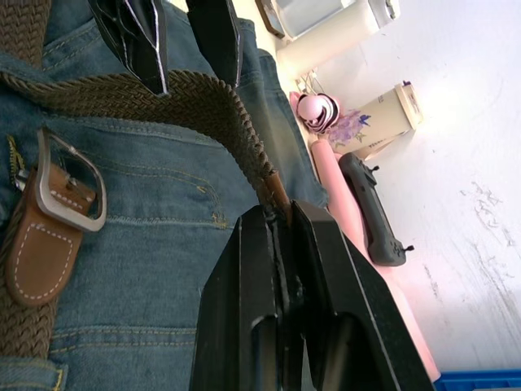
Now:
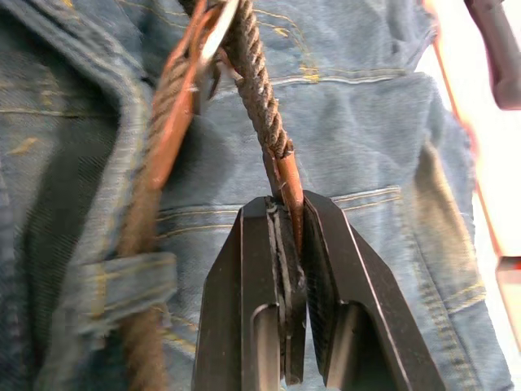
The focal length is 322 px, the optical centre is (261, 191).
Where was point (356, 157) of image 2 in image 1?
hidden
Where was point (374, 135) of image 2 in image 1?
hidden
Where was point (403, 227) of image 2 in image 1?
hidden
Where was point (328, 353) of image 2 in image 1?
on the gripper
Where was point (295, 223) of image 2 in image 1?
on the gripper
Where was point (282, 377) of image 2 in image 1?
on the gripper
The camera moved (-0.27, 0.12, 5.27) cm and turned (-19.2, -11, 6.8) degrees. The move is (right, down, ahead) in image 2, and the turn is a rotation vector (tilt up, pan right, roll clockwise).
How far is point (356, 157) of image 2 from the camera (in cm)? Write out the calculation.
In image 1: hidden, so can't triangulate
Depth ≈ 20.7 cm
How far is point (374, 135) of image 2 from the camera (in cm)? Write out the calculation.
In image 1: hidden, so can't triangulate
Depth ≈ 22.4 cm
